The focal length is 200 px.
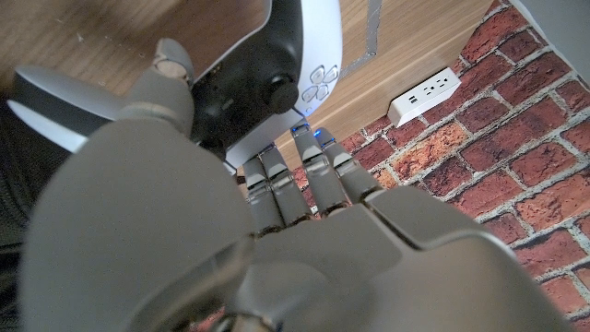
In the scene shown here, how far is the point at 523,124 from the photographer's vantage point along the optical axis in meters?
0.450

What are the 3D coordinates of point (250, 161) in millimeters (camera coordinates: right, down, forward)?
(-26, -6, 134)

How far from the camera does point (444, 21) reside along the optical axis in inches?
13.14

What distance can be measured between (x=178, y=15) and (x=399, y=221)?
21.3 cm

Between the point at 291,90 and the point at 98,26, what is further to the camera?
the point at 98,26

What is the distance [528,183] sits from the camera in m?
0.428

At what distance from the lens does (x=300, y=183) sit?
0.607 m

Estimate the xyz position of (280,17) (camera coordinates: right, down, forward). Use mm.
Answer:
(-4, -63, 92)

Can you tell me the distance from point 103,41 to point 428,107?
0.608 meters

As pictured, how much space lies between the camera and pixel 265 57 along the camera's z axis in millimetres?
97

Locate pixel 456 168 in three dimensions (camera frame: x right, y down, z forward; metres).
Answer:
(0.404, -0.007, 0.496)

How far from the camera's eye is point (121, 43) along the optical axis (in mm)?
172

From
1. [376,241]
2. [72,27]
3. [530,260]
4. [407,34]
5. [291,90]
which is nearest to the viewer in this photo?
[376,241]

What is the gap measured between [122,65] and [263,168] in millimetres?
172

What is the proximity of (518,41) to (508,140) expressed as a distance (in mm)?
218

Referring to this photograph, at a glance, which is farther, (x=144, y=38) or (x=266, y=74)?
(x=144, y=38)

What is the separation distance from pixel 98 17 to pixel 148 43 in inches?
1.32

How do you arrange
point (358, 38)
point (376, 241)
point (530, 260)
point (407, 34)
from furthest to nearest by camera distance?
1. point (530, 260)
2. point (407, 34)
3. point (358, 38)
4. point (376, 241)

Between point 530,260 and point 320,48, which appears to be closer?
point 320,48

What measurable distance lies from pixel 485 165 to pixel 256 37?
1.965 feet

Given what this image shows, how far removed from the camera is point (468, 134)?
49.8 centimetres

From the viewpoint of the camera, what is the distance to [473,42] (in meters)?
0.511

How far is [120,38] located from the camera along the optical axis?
0.169 meters
